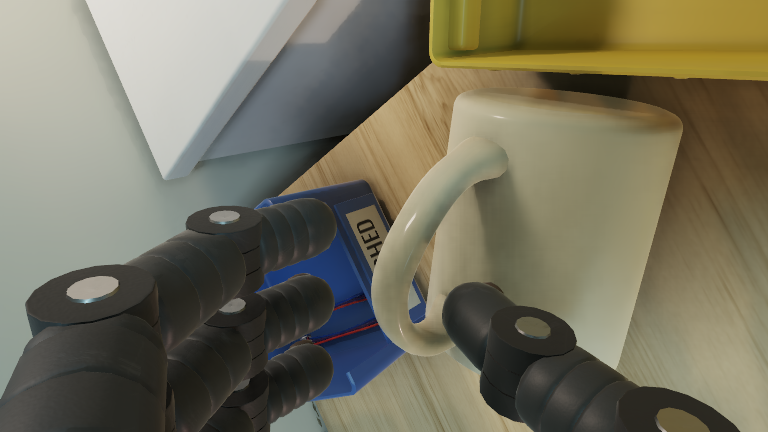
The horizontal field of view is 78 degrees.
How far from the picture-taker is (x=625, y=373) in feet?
0.708

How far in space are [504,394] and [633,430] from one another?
0.031 m

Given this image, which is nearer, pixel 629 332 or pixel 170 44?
pixel 629 332

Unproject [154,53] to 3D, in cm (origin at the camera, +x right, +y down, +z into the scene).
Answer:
(-16.6, -11.8, 34.2)

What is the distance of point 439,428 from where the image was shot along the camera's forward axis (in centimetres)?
31.2

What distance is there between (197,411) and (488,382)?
0.210 feet

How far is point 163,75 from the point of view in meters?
0.341

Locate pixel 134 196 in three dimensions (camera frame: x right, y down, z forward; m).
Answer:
(-0.204, -0.016, 0.386)

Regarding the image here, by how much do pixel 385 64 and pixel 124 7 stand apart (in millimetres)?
204

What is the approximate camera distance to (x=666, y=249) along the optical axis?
0.191 meters

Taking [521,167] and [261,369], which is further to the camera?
[521,167]

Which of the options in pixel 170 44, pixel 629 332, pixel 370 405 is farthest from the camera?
pixel 370 405

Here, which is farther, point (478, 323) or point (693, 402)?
point (478, 323)

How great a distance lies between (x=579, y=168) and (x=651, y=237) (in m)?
0.044

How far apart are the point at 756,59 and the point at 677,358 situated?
12.6 cm

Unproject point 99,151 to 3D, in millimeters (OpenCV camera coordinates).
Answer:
(-231, -52, 382)

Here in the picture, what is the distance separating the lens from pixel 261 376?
12.4 centimetres

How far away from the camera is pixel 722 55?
0.146m

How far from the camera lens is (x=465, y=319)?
0.120 meters

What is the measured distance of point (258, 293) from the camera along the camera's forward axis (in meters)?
0.121

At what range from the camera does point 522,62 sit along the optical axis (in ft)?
0.494

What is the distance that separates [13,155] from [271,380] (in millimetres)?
337

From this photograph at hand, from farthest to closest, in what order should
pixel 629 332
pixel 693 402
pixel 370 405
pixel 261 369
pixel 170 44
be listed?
1. pixel 370 405
2. pixel 170 44
3. pixel 629 332
4. pixel 261 369
5. pixel 693 402
